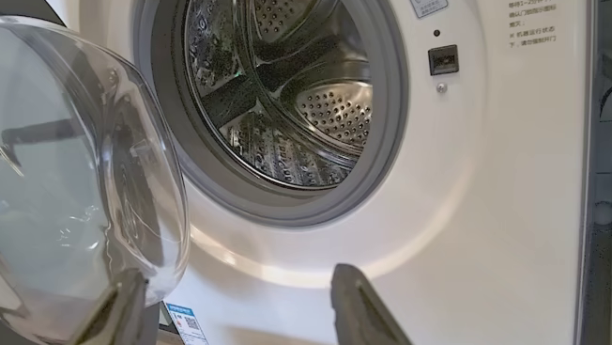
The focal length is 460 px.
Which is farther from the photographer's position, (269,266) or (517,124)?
(269,266)

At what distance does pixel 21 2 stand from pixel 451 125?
0.402 m

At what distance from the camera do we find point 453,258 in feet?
1.549

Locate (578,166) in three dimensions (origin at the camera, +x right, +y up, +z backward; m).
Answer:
(0.207, 0.003, -0.386)

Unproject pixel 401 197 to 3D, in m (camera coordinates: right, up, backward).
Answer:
(0.095, -0.027, -0.487)

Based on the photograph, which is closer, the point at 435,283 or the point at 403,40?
the point at 403,40

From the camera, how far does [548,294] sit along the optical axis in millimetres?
449

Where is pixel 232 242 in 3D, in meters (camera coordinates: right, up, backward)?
(-0.103, -0.097, -0.631)

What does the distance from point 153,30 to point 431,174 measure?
0.344 meters

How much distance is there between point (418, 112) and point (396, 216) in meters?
0.118

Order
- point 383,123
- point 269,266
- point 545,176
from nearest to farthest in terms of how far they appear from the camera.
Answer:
point 545,176 < point 383,123 < point 269,266

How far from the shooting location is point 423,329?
53.5 cm

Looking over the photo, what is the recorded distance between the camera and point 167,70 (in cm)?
57.7

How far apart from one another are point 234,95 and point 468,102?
1.409 feet

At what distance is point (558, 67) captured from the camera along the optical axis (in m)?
0.358

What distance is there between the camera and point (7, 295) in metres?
0.287

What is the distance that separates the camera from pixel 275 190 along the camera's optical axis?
1.961ft

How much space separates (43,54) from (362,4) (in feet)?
0.873

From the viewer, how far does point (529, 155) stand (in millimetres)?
395

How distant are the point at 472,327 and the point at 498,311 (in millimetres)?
38

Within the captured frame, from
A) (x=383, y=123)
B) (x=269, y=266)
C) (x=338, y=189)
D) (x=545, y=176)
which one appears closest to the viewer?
(x=545, y=176)

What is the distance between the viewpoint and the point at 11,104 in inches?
12.42

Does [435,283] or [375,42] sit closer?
[375,42]
